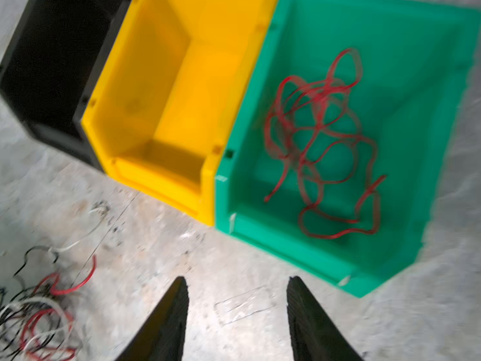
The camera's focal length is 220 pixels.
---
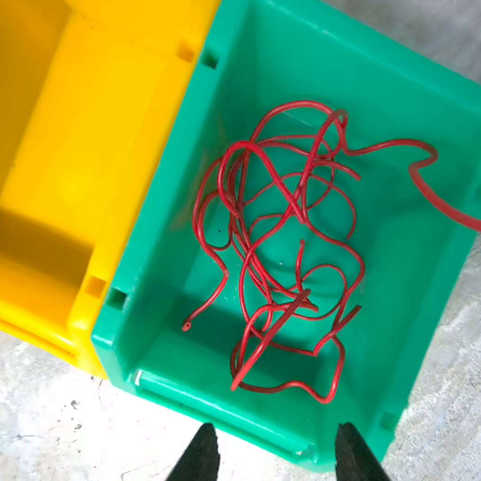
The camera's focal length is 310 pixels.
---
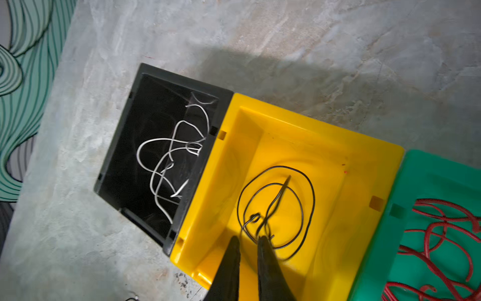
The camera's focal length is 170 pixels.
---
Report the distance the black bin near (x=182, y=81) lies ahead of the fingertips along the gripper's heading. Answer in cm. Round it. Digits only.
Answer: 11
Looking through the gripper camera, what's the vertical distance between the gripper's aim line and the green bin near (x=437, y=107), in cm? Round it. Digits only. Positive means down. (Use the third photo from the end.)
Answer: -6
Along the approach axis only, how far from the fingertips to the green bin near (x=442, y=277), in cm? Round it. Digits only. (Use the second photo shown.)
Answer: 4
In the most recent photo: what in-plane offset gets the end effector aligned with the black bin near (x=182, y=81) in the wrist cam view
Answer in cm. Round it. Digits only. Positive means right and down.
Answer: [-6, -7]
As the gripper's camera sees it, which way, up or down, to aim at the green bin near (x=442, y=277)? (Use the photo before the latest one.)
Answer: up
